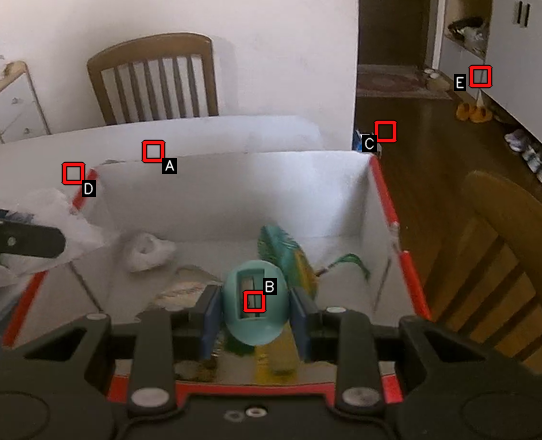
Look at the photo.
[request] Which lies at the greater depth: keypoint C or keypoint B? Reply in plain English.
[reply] keypoint C
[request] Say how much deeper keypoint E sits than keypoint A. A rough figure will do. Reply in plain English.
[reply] Just about 149 centimeters.
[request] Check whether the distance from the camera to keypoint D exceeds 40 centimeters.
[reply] yes
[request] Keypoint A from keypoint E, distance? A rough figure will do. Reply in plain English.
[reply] Looks like 238 centimeters.
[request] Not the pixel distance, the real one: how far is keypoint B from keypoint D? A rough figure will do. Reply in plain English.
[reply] My estimate is 51 centimeters.
